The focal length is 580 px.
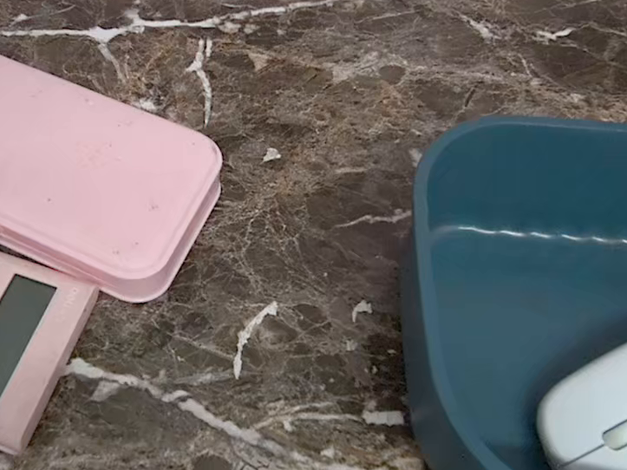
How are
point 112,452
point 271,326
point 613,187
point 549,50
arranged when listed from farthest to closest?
point 549,50 > point 613,187 > point 271,326 > point 112,452

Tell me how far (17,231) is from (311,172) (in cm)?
16.1

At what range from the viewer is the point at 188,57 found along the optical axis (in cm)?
37.4

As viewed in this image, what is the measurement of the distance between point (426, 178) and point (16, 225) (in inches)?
7.33

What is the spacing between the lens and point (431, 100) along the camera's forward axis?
38.1 centimetres

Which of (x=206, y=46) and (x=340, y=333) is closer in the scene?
(x=340, y=333)

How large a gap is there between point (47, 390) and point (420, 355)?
15.4 centimetres

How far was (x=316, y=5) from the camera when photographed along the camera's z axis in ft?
1.372

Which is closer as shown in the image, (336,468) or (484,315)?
(336,468)

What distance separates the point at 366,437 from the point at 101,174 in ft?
0.558

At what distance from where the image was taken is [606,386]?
268 mm

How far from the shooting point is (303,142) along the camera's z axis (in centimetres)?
34.8

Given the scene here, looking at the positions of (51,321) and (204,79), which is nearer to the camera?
(51,321)

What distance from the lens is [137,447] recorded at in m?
0.239

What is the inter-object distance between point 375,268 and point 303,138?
0.089m

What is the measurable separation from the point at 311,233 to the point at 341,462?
4.43 inches

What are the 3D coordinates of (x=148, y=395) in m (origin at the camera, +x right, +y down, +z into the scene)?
(-0.076, 0.068, 0.252)

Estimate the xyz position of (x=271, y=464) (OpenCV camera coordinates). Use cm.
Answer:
(-1.9, 9.3, 24.6)

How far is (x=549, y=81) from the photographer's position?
0.404 metres

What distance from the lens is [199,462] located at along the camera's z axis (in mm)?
240

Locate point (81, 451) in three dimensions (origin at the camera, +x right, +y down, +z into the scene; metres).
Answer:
(-0.101, 0.087, 0.234)

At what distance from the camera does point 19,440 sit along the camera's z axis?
8.58 inches

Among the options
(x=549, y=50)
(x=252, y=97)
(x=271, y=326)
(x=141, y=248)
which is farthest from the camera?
(x=549, y=50)
